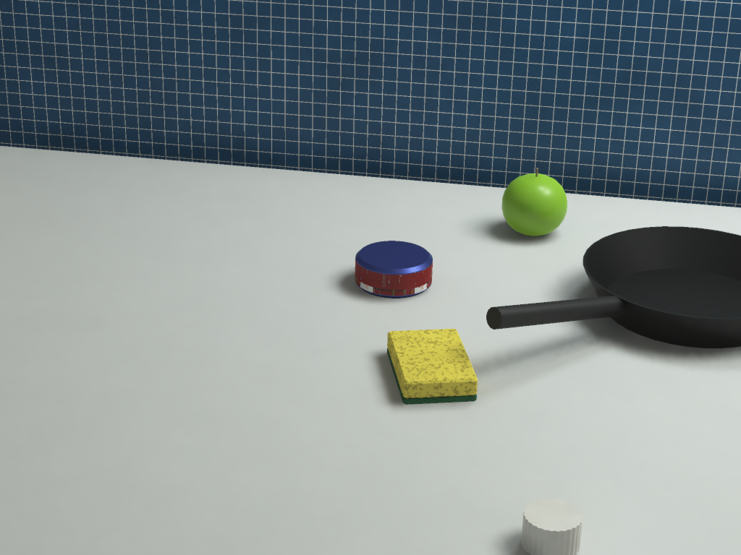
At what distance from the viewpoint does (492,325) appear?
4.536 ft

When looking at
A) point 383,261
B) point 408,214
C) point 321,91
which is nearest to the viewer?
point 383,261

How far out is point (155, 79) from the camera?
1.940 meters

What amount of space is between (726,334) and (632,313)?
0.311ft

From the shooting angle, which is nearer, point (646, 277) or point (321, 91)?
point (646, 277)

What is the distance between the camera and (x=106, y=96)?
196.3 centimetres

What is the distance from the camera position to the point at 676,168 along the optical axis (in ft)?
6.119

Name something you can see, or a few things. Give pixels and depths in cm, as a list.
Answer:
- can (394, 269): 155.2 cm
- sponge (431, 366): 137.5 cm

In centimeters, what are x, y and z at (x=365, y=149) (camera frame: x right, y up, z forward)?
(-0.7, 17.0, 193.0)

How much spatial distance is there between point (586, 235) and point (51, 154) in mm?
732

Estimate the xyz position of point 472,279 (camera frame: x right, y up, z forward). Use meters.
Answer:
(0.114, -0.002, 1.617)

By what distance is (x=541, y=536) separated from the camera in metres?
1.131

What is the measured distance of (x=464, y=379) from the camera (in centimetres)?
135.4

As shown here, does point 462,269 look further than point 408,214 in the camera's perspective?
No

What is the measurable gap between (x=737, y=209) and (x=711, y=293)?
0.278 metres

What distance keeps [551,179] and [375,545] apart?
26.95 inches

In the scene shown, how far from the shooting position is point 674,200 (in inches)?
74.15

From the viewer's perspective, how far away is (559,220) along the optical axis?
1.709 metres
